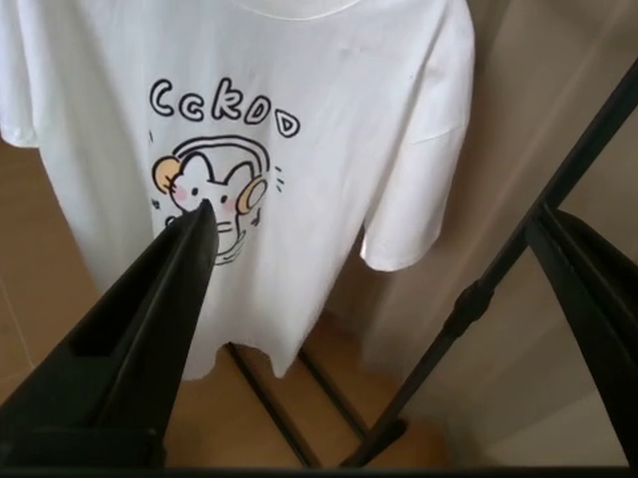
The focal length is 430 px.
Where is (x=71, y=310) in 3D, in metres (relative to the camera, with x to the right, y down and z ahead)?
(-0.693, 0.200, 1.230)

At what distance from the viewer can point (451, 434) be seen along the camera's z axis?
3.721 ft

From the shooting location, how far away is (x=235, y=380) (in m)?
1.177

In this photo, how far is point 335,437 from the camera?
1.108 metres

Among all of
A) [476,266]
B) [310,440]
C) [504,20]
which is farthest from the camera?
[310,440]

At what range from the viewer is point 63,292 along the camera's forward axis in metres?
1.260

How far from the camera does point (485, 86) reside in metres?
0.601

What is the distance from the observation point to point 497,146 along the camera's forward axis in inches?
25.12

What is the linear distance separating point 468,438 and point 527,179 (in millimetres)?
779

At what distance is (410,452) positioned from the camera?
1.106 meters

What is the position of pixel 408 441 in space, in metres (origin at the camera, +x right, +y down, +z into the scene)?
(0.241, 0.542, 1.125)

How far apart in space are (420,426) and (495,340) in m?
0.415

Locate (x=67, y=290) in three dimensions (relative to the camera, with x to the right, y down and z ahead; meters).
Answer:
(-0.725, 0.148, 1.266)

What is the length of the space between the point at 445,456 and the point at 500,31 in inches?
40.81

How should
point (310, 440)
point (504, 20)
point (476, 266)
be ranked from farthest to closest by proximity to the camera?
1. point (310, 440)
2. point (476, 266)
3. point (504, 20)

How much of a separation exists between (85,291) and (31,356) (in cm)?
21.6

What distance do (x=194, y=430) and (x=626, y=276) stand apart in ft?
3.759

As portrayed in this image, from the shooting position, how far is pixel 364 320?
1.235 m

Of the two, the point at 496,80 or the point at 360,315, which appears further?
the point at 360,315

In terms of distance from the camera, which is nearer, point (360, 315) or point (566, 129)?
point (566, 129)

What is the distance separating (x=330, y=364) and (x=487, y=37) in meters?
0.938

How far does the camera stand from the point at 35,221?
1398mm

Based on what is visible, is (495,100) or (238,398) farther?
(238,398)
